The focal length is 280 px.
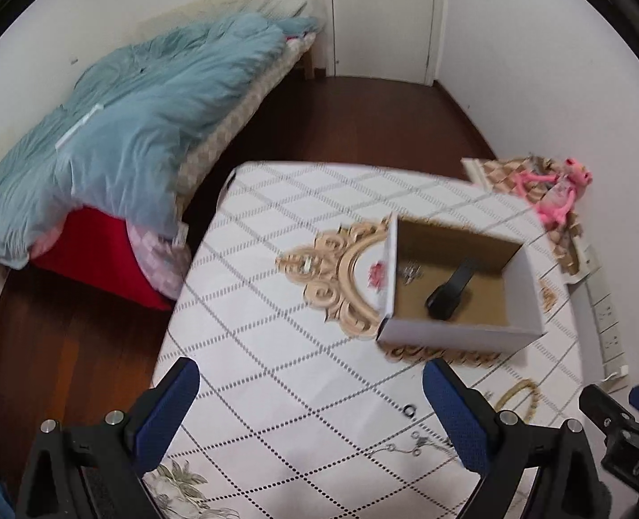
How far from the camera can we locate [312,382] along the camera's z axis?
256 millimetres

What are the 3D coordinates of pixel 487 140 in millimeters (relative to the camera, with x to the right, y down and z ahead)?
(935, -678, 1214)

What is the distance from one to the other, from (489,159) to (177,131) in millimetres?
1452

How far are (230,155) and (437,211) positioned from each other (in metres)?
1.17

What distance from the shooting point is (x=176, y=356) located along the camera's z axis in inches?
10.60

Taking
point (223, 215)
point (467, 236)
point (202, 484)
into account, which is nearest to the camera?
point (202, 484)

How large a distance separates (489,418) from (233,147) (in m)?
1.50

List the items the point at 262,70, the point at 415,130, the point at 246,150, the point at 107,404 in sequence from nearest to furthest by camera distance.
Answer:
the point at 107,404 → the point at 262,70 → the point at 246,150 → the point at 415,130

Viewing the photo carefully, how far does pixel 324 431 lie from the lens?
0.23 m

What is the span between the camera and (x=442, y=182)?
0.43 meters

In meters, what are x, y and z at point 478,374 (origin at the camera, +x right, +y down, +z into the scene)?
(0.179, 0.125, 0.249)

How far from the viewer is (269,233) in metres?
0.37

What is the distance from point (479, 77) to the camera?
1163 mm

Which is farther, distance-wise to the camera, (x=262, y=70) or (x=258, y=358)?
(x=262, y=70)

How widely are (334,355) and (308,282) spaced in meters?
0.09

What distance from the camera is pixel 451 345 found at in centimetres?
25.6

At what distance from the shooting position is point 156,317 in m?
0.77

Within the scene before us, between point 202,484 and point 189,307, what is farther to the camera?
point 189,307

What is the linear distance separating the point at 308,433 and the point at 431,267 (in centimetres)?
24.3

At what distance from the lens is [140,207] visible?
358 mm

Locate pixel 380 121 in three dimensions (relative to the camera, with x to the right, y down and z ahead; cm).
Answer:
(36.5, -82.3, 145.9)

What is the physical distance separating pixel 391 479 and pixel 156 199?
1.577 ft
